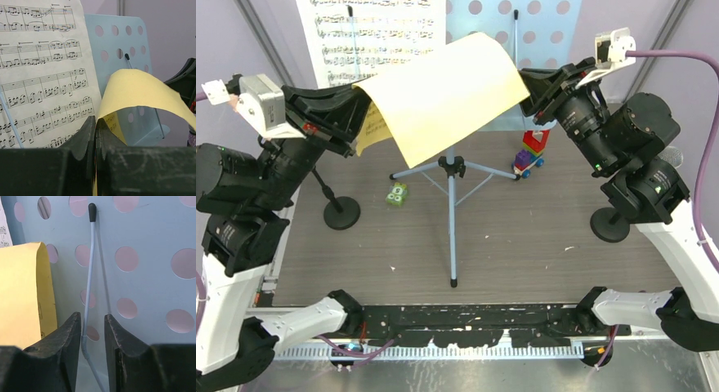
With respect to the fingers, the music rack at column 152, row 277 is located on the right.
